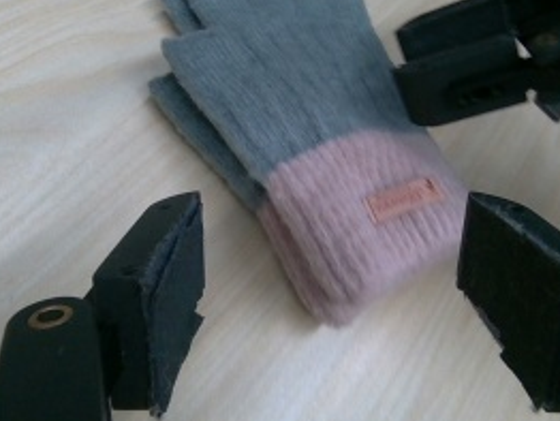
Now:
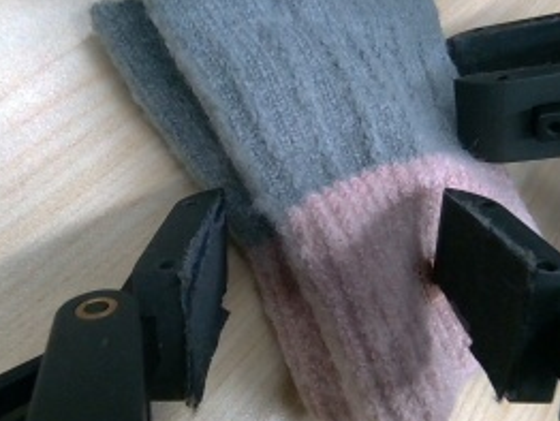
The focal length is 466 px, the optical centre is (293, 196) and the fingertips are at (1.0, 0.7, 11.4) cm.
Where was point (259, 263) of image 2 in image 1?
[263, 217]
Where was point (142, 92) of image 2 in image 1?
[182, 127]
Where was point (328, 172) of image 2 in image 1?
[293, 150]
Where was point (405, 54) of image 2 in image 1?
[348, 79]
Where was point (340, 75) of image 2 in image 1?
[295, 95]
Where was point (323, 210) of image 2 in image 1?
[288, 171]
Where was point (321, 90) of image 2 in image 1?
[284, 105]
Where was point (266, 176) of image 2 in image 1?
[254, 159]
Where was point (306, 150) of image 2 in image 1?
[278, 141]
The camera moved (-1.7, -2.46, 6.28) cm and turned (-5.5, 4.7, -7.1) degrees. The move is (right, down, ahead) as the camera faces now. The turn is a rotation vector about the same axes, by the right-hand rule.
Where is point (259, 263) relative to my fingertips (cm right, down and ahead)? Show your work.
Same point in image 1: (263, 217)
Lens distortion: small
With the camera's turn undone = (263, 217) rotated by (5.5, -4.7, 7.1) degrees = (225, 166)
Shift in y = 166 - 263 = -97 px
Pixels from centre = 166 - 196 = -30 px
Depth = (focal length * move down - pixels from centre * move ahead) / shift = (466 * (-2.46) - (-30) * 6.28) / (-97) = (-1146.36 - (-188.4)) / (-97) = -957.96 / (-97) = 9.9 cm
Right of the camera = (x - centre x) * depth / focal length = (259 - 293) * 9.9 / 466 = -0.7 cm
Down from the camera = (y - centre y) * depth / focal length = (263 - 196) * 9.9 / 466 = 1.4 cm
Offset = (right, down, depth) - fingertips = (-0.7, 1.4, 9.9) - (1.0, 0.7, 11.4) = (-1.7, 0.7, -1.5) cm
Between the fingers? yes
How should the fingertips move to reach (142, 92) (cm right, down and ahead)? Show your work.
Same point in image 1: (182, 127)
Lens distortion: small
With the camera's turn undone = (182, 127) rotated by (5.5, -4.7, 7.1) degrees = (151, 62)
Shift in y = 62 - 92 = -30 px
Pixels from centre = 62 - 196 = -134 px
Depth = (focal length * move down - pixels from centre * move ahead) / shift = (466 * (-2.46) - (-134) * 6.28) / (-30) = (-1146.36 - (-841.52)) / (-30) = -304.84 / (-30) = 10.2 cm
Right of the camera = (x - centre x) * depth / focal length = (142 - 293) * 10.2 / 466 = -3.3 cm
Down from the camera = (y - centre y) * depth / focal length = (92 - 196) * 10.2 / 466 = -2.3 cm
Offset = (right, down, depth) - fingertips = (-3.3, -2.3, 10.2) - (1.0, 0.7, 11.4) = (-4.3, -3.0, -1.2) cm
Between the fingers? no
